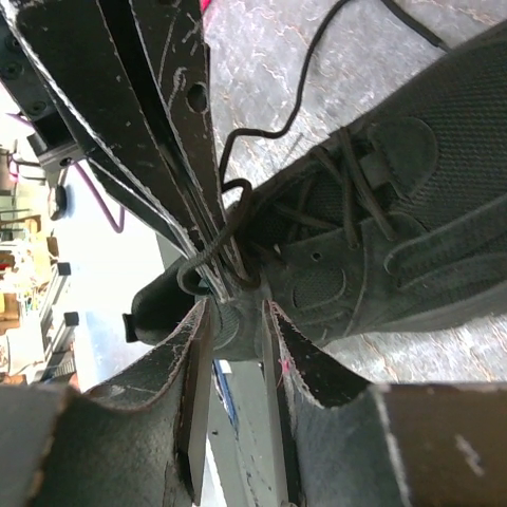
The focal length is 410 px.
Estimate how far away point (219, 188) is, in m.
0.15
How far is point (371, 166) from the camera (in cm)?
15.6
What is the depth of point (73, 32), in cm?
10.3
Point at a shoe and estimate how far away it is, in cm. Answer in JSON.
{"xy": [431, 217], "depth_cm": 14.7}
